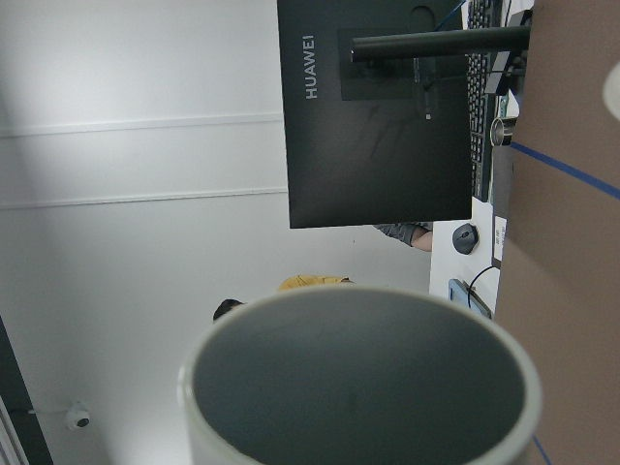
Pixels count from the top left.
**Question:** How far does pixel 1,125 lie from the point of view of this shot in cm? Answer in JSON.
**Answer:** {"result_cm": 243.5}

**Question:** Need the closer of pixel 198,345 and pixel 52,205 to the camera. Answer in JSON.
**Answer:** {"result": "pixel 198,345"}

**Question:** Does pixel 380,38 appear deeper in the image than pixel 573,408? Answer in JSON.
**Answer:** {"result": true}

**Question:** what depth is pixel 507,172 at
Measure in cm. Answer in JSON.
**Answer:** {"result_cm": 77.8}

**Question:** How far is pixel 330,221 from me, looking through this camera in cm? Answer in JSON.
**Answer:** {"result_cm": 75.1}

